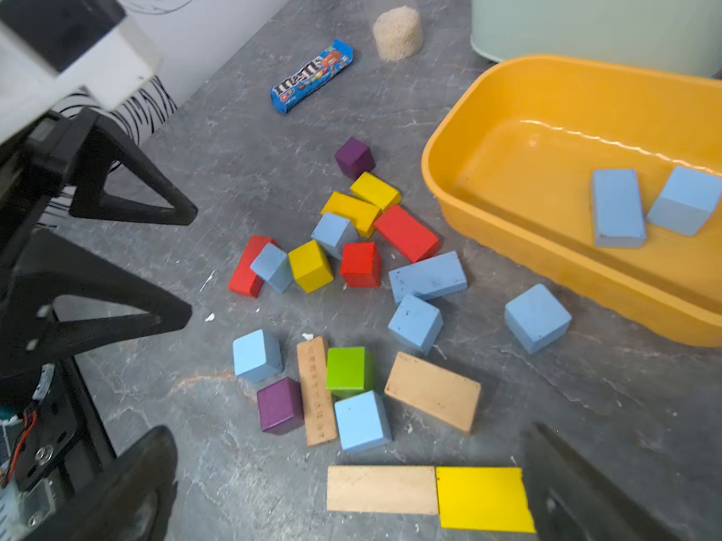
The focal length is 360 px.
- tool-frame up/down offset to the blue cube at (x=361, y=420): 12.7 cm down
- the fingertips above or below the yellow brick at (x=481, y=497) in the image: Above
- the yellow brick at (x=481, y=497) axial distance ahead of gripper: 6.6 cm
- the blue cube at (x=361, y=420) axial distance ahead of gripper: 10.5 cm
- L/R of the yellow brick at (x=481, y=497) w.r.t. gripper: Right
